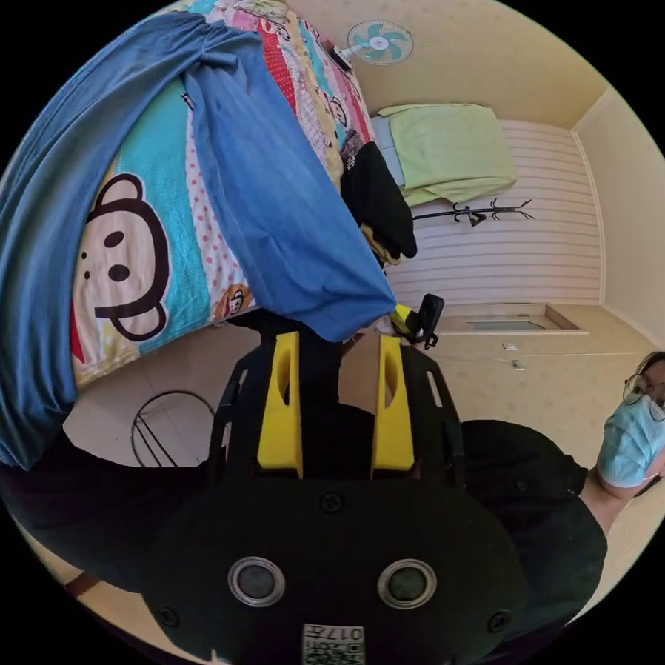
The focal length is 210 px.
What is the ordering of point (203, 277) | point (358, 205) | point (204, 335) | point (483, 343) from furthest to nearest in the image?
point (483, 343), point (204, 335), point (358, 205), point (203, 277)

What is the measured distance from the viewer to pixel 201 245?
21.8 cm

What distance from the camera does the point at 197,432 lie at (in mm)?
687

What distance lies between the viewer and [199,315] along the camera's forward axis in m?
0.238

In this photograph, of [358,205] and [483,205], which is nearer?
[358,205]

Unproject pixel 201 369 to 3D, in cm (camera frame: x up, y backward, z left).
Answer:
(-14.4, -72.9, 52.0)

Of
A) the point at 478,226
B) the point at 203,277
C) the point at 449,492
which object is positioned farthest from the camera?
the point at 478,226

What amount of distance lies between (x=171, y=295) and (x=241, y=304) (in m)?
0.119

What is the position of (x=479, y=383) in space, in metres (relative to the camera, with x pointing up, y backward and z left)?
(-0.260, -0.893, -0.755)

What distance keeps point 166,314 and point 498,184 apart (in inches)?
90.75

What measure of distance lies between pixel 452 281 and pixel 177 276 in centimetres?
245.1

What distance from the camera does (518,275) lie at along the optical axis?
1.636 meters

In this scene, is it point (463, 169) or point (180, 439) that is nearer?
point (180, 439)

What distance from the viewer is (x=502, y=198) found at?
1.317 m

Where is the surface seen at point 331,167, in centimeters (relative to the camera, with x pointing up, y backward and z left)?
(48.2, -50.4, 0.7)

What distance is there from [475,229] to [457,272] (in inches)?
19.96

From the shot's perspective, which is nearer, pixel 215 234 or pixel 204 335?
pixel 215 234

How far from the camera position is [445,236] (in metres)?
1.843

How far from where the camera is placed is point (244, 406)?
0.078m

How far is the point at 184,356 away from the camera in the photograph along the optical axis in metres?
0.668

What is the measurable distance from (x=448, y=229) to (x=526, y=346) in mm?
1377

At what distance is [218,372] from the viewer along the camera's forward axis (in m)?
0.795

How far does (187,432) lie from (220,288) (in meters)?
0.738
